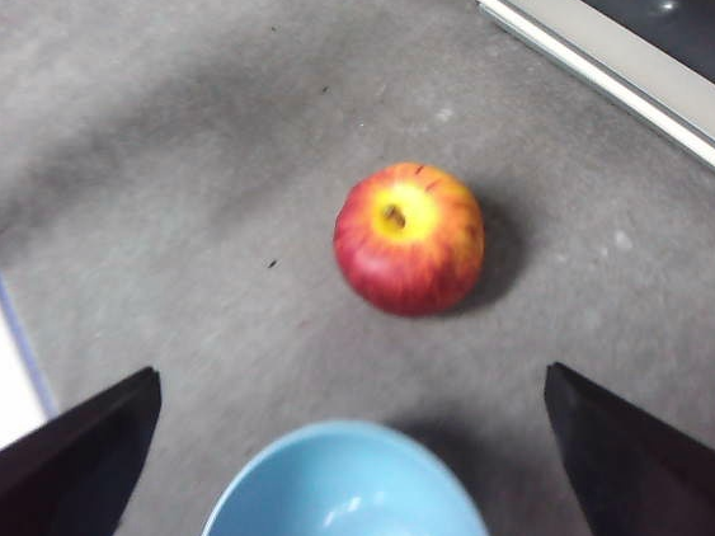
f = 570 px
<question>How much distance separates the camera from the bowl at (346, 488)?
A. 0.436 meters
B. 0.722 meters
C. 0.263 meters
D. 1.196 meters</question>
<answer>C.</answer>
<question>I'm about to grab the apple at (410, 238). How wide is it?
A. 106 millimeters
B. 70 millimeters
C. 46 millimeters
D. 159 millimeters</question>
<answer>B.</answer>
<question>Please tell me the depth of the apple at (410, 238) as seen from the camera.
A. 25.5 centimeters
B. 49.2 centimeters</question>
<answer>A.</answer>
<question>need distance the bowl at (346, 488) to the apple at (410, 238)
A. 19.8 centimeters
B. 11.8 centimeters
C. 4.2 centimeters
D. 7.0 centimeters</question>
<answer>B.</answer>
